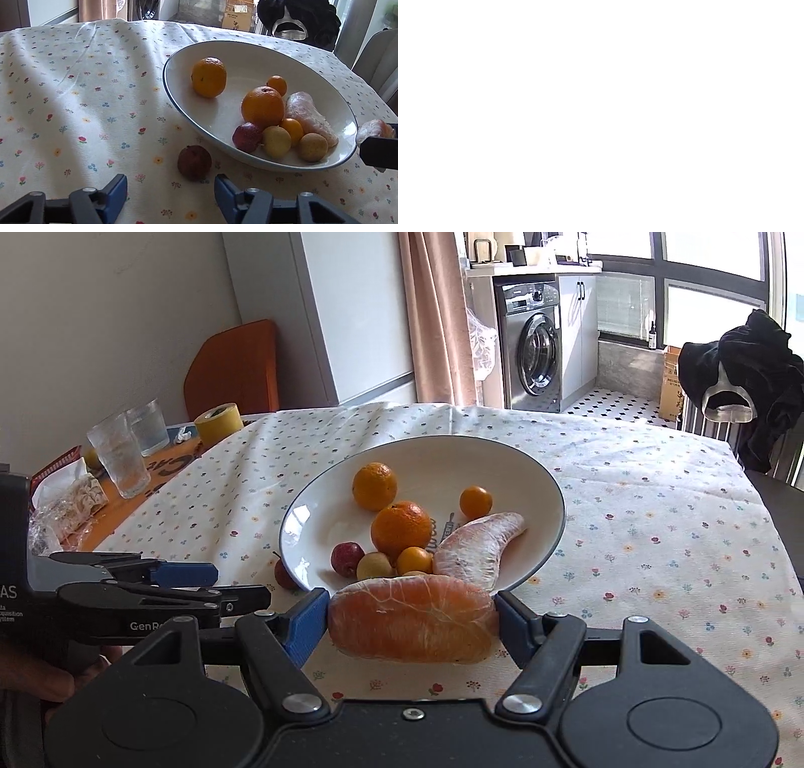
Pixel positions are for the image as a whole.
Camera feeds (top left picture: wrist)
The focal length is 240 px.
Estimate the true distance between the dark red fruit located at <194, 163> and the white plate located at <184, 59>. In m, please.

Roughly 0.127 meters.

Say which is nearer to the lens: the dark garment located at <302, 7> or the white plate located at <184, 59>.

The white plate.

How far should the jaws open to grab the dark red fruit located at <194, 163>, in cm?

Roughly 2.6 centimeters.

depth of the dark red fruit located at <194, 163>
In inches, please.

Roughly 6.8 inches.

